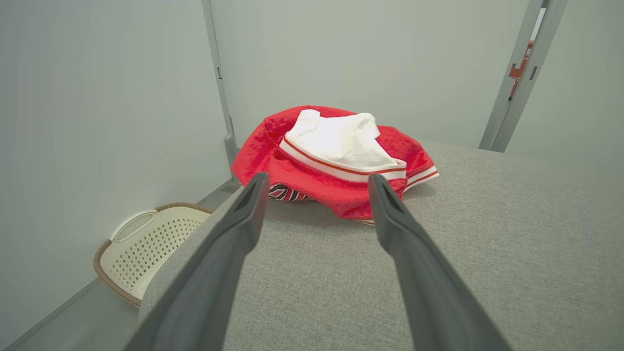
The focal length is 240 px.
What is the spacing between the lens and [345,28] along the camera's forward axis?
2.334 feet

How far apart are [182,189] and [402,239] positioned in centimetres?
73.9

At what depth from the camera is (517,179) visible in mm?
357

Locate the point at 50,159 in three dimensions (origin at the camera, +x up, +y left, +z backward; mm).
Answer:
(18, 465, -399)

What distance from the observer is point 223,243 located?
0.070 m

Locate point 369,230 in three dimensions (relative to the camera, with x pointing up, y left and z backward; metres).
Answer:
(-0.072, -0.068, -0.277)

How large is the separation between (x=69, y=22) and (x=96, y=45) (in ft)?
0.169

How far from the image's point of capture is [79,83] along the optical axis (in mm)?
415

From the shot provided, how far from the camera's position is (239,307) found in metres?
0.216

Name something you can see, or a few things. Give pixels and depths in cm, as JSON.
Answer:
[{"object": "garment", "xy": [341, 156], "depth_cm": 26.7}, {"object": "basket", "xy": [146, 243], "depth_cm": 60.6}]

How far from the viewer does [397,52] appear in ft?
2.285

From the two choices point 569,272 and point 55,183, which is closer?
point 569,272

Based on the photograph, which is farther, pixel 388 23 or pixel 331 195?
pixel 388 23

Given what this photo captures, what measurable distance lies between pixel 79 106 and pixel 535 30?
1.037 meters

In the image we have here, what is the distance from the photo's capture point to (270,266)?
245 mm

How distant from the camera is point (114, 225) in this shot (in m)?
0.534

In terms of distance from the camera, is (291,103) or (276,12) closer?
(276,12)

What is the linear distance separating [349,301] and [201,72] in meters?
0.689
